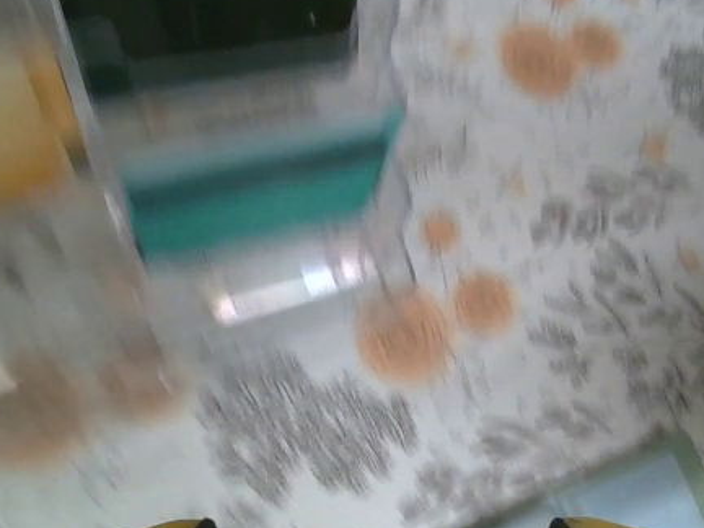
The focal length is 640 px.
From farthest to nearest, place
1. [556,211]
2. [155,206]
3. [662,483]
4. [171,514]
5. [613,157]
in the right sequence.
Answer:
[613,157]
[556,211]
[662,483]
[171,514]
[155,206]

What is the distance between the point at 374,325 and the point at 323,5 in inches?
5.04

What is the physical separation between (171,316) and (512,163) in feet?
0.579

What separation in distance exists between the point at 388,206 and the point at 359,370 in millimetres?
77

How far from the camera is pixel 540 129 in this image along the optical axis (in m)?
0.326

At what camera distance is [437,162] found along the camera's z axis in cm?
30.4

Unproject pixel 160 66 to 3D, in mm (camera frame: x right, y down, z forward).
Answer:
(-55, -56, 188)

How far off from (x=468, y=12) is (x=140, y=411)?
0.257m

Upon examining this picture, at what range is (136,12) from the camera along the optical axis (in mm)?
179

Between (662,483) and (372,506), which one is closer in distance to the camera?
(372,506)

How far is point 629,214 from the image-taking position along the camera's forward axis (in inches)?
12.59

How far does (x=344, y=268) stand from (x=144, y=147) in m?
0.107

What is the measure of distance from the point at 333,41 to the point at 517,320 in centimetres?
14.9

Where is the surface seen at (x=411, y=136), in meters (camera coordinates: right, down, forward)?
(0.028, -0.060, 0.305)

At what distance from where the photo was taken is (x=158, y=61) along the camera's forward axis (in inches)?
7.36

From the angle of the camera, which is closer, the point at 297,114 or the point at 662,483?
the point at 297,114

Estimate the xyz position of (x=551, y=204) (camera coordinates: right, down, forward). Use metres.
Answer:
(0.098, -0.029, 0.311)

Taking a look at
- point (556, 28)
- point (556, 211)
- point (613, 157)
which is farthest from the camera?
point (556, 28)

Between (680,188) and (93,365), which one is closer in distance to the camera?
(93,365)

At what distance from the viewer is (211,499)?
22.9 cm

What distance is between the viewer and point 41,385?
0.230 m

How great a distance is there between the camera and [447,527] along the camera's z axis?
0.800 ft

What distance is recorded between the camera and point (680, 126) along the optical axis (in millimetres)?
350
